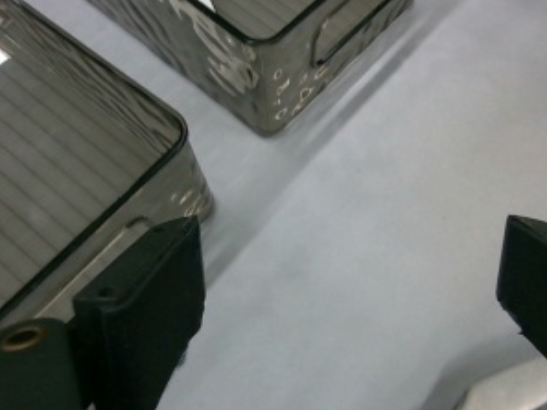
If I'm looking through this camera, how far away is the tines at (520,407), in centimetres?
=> About 16.1 centimetres.
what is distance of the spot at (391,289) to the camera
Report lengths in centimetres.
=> 19.7 centimetres.
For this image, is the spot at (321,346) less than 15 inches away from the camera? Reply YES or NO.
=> YES.
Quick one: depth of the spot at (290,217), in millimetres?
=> Depth: 213 millimetres.
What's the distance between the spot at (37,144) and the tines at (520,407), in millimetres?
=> approx 273 millimetres
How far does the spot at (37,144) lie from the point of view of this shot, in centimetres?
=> That's 23.2 centimetres.
